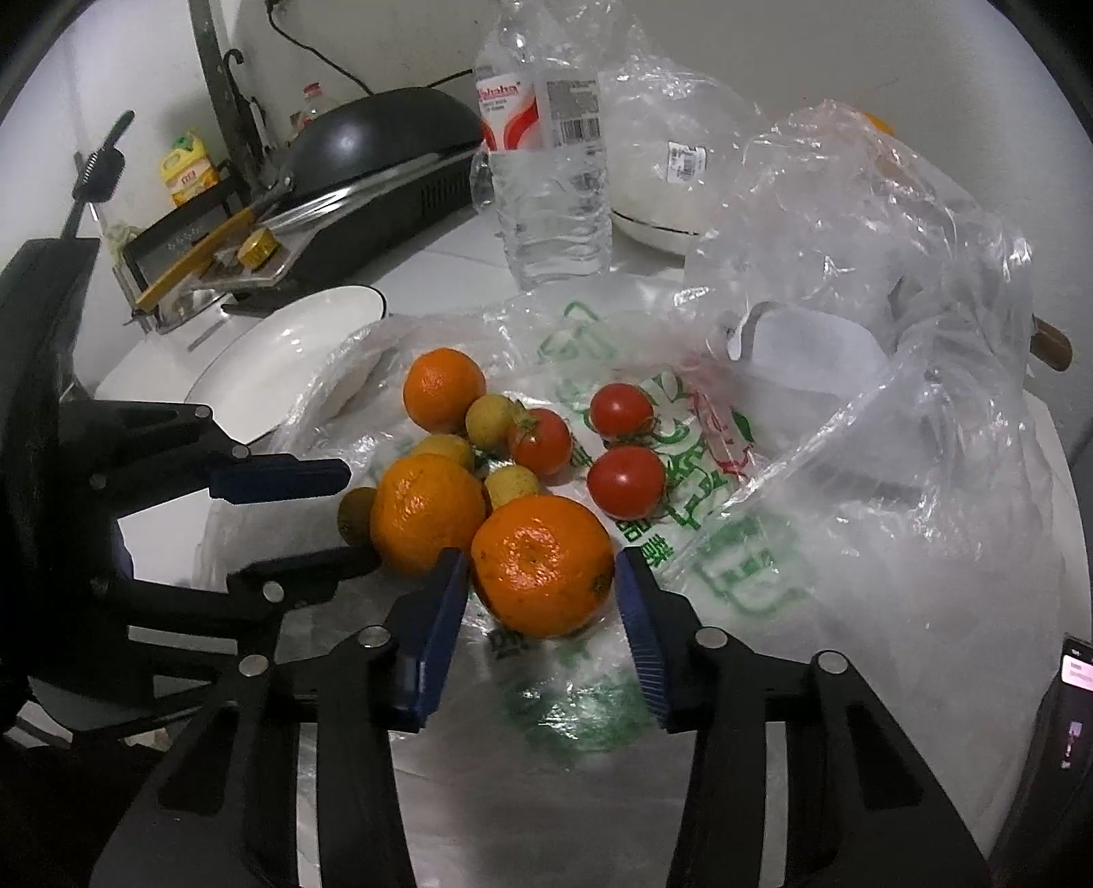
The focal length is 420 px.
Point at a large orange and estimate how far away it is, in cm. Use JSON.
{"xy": [442, 386], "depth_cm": 17.5}
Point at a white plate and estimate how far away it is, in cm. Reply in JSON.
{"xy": [252, 386], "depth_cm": 26.3}
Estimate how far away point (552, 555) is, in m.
0.11
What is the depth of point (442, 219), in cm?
46.2
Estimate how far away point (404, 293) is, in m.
0.33
